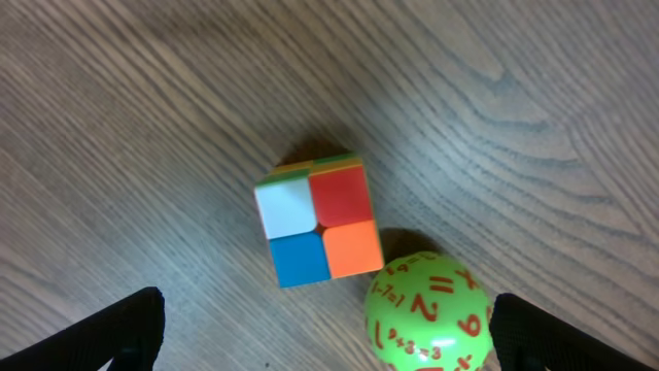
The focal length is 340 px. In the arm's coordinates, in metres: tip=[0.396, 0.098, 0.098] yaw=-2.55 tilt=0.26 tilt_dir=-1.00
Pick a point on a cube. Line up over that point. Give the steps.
Cube: pixel (316, 218)
Where the gripper would land: (328, 238)
Gap right in the image ~ -0.005 m
Gap up in the image ~ 0.008 m
Image right, in the arm's axes = (cos(yaw), sin(yaw)) = (cos(-2.55), sin(-2.55)) = (-0.830, -0.558)
Image up, in the arm's axes = (-sin(yaw), cos(yaw)) = (0.558, -0.830)
Move = gap right * image right + gap up * image up = -0.005 * (-0.830, -0.558) + 0.008 * (0.558, -0.830) = (0.009, -0.004) m
Goal = tip + move = (0.396, 0.098) + (0.009, -0.004) = (0.405, 0.094) m
Distance to move = sqrt(0.009**2 + (-0.004)**2) = 0.010 m
Already lined up (within 0.02 m)? 0.010 < 0.02, so yes
